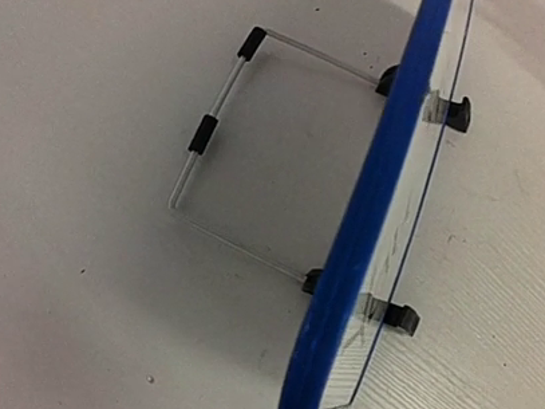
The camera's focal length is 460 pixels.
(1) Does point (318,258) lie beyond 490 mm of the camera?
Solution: Nope
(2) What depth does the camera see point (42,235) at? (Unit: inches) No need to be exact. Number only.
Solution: 11
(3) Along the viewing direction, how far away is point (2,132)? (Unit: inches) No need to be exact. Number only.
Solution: 12
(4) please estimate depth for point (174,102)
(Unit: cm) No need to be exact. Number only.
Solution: 32
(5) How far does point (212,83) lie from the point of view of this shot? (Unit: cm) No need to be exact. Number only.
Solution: 32
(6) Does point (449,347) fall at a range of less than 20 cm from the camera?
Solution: Nope
